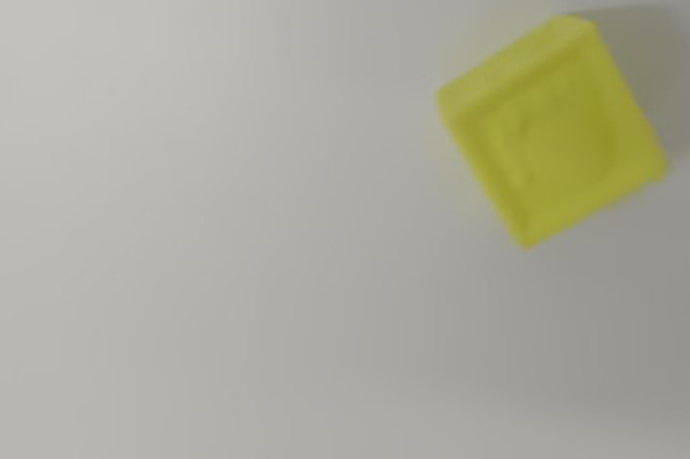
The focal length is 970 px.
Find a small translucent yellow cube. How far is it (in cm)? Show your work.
Position in the image: (554, 135)
Edges: (506, 49), (594, 209)
Apparent size = √((594 - 506)² + (209 - 49)²) = 183 px
Physical size ≈ 6.4 cm
Distance = focal length × physical size / apparent size = 970 × 6.4 / 183 = 33.9 cm
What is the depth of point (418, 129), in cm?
36.6
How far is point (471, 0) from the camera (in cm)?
35.2
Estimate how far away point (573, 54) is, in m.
0.309
